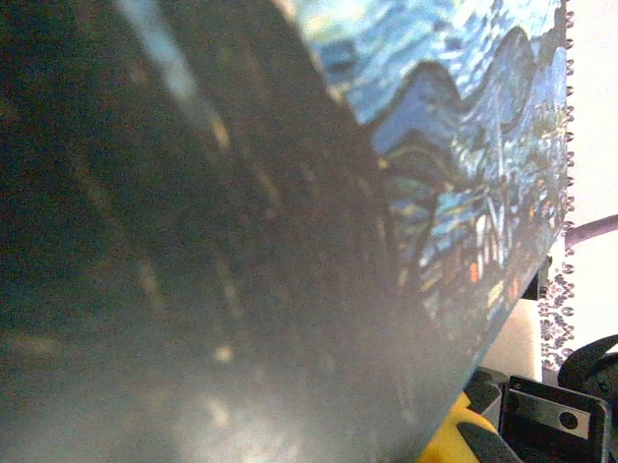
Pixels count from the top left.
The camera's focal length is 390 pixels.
How far does pixel [606, 148] lie from the point of view of this shot? Tell me briefly. In camera coordinates, pixel [606, 148] has a depth of 49.6 cm.
Distance of pixel [581, 177] from the lens? Tell me briefly. In this image, the depth of pixel [581, 177] is roughly 51.2 cm.
Can you tell me which is farther away, pixel [371, 441] or pixel [591, 317]? Tell me briefly. Of the two, pixel [371, 441] and pixel [591, 317], the farther is pixel [591, 317].
Where along the depth axis is pixel [591, 134], counting from the camera? Tell me briefly. Along the camera's viewing axis, pixel [591, 134] is 50.3 cm out.
What is the distance between the camera and pixel [524, 361]? Tell me briefly. Pixel [524, 361] sits 16.7 cm from the camera.
At what distance from the camera does pixel [555, 338] appear? Tell me briefly. The depth of pixel [555, 338] is 54.5 cm.
Distance of pixel [591, 134] relative to pixel [524, 361]? Tell me briefly. distance from pixel [524, 361] to pixel [591, 134] is roughly 47.0 cm
